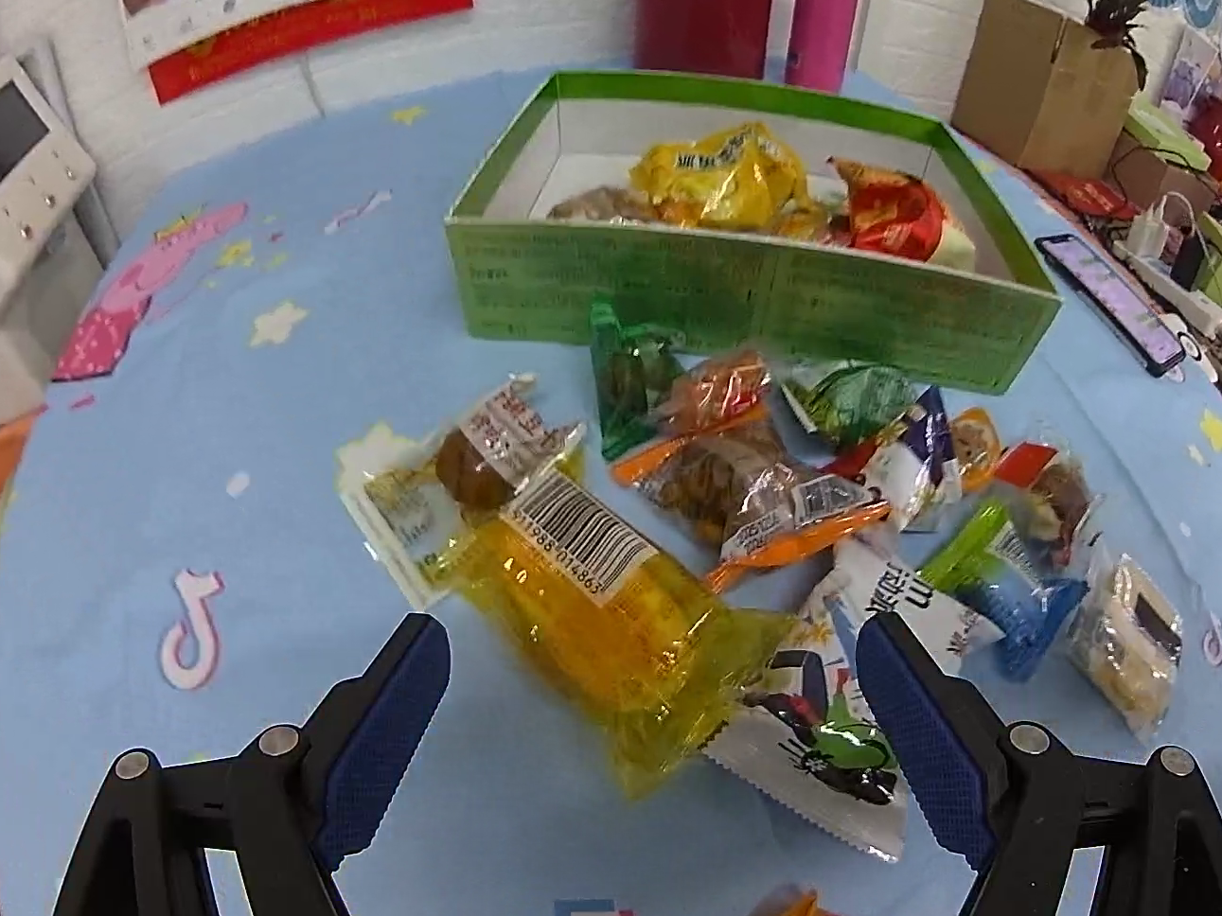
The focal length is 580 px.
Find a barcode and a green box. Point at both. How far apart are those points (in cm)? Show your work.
Barcode: pixel (579, 532), depth ≈ 17.1 cm
Green box: pixel (532, 275), depth ≈ 24.0 cm
Offset in the image plane ≈ 10.6 cm
Depth offset = 24.0 - 17.1 = 6.9 cm
Straight-line distance = √(offset in the image plane² + depth offset²) = √(10.6² + 6.9²) = 12.6 cm
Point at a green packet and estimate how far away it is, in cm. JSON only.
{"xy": [841, 399], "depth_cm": 21.6}
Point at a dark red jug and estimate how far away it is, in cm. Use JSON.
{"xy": [679, 7], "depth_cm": 42.2}
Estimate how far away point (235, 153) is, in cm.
45.0
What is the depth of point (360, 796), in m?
0.07
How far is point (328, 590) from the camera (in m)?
0.20
